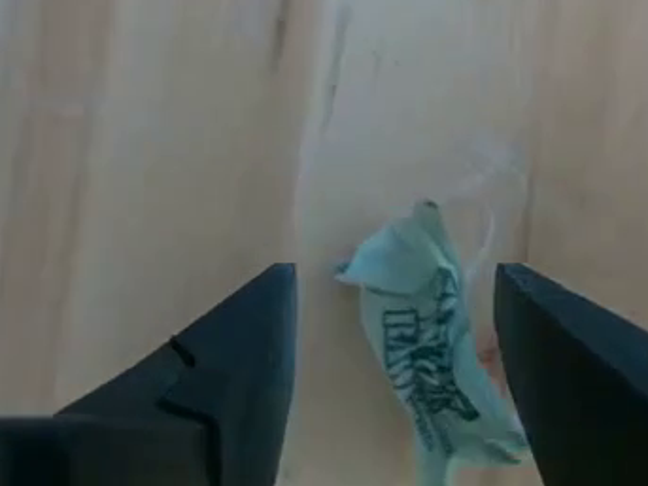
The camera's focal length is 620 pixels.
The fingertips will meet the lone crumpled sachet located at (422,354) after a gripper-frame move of 0.1 inches to the right, 0.4 inches down and 0.1 inches back.
